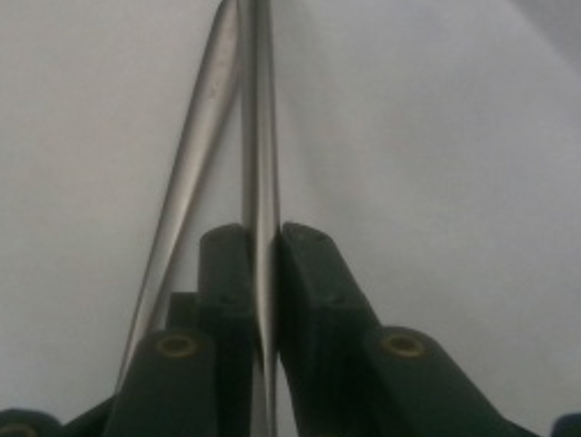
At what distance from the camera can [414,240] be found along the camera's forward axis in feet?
0.485

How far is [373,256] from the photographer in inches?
5.74

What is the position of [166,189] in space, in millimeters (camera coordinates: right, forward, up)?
(-37, 144, 8)

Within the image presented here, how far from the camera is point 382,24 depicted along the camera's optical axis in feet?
0.531

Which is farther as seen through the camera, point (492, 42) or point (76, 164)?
point (492, 42)

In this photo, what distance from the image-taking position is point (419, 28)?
16.2 cm

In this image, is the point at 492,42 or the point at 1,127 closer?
the point at 1,127

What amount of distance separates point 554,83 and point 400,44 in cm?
4.6

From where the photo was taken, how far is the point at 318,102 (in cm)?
15.4

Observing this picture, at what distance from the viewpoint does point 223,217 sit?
144 mm

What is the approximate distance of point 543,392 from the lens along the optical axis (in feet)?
0.466

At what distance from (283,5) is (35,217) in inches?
3.97

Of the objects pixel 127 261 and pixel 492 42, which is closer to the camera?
pixel 127 261

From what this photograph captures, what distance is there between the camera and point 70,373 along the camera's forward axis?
0.130 metres

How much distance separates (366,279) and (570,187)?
0.212ft

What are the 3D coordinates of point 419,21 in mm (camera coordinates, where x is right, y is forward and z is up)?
(39, 163, 61)

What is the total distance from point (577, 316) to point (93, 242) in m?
0.136

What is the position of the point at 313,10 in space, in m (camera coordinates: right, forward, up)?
(0.007, 0.161, 0.065)

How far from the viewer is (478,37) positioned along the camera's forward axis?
16.3 centimetres

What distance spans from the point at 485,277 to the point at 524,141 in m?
0.042

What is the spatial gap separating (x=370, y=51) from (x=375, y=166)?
0.121 ft
